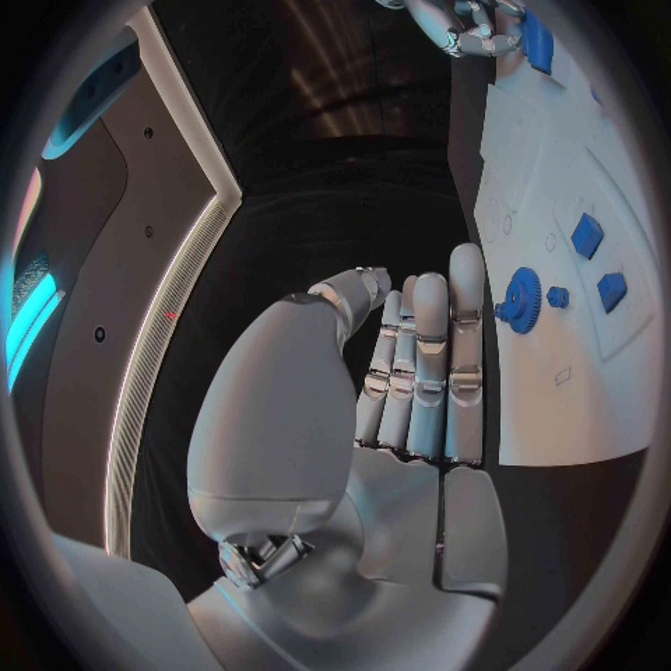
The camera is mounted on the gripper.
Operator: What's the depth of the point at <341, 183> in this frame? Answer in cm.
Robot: 104.2 cm
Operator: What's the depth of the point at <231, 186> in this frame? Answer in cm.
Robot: 128.5 cm
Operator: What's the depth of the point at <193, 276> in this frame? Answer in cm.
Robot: 115.2 cm
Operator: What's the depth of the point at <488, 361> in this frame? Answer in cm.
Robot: 26.6 cm
